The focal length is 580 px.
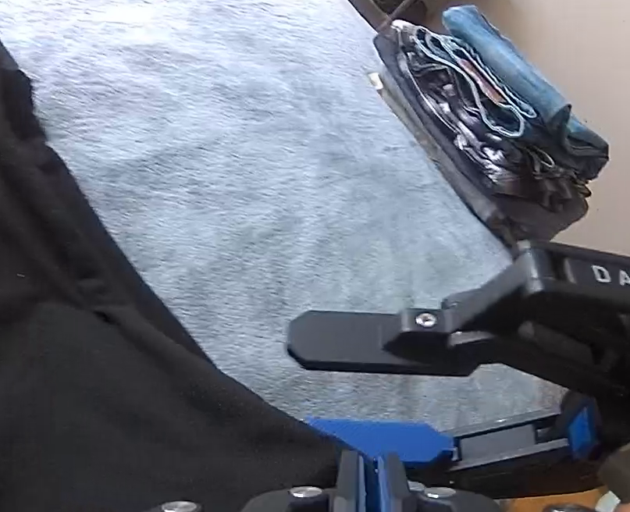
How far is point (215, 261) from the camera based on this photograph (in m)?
0.30

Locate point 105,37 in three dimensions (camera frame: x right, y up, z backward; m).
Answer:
(-0.144, 0.151, -0.363)

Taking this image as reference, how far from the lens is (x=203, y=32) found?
17.54 inches

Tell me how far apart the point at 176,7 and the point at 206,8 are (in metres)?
0.04

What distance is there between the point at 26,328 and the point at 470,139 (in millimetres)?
455

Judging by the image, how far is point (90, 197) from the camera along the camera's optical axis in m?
0.28

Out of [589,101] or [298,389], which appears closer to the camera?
[298,389]

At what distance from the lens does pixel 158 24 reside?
414 millimetres

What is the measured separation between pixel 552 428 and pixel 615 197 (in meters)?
1.41

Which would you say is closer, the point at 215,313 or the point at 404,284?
the point at 215,313

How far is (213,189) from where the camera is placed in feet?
1.11

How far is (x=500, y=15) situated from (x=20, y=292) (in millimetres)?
1513

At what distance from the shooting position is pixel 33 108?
284mm

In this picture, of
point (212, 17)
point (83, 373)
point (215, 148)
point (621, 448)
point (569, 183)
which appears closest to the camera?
point (621, 448)

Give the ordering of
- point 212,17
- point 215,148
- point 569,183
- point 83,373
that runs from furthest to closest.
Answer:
1. point 569,183
2. point 212,17
3. point 215,148
4. point 83,373

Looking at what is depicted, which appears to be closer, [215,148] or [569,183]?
[215,148]

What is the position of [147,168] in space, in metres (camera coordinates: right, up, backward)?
(-0.092, 0.050, -0.313)

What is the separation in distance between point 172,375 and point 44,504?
0.08 meters

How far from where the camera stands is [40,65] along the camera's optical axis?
30.9cm

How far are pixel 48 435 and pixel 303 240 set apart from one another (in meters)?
0.20

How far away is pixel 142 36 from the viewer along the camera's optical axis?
390 millimetres

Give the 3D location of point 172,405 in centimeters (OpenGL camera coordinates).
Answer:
(-5.9, -5.9, -22.8)

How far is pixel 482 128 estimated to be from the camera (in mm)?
550
